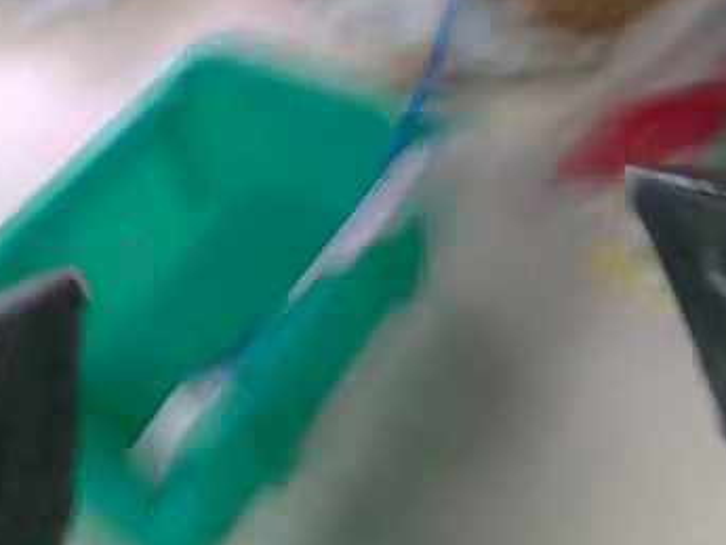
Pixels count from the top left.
- Compare the depth of the surface at (487, 499) and the surface at (224, 188); which is closer to the camera?
A) the surface at (487, 499) B) the surface at (224, 188)
- A)
- depth of the surface at (518, 491)
A) 51.4 cm B) 14.8 cm C) 27.6 cm
- C)
- What's the 3D distance the surface at (373, 381) to the surface at (41, 114)?
A) 6.9 cm B) 26.4 cm C) 13.4 cm D) 3.5 cm
- B)
- Let me know the depth of the surface at (41, 114).
A) 67.9 cm B) 28.5 cm C) 44.0 cm
- C)
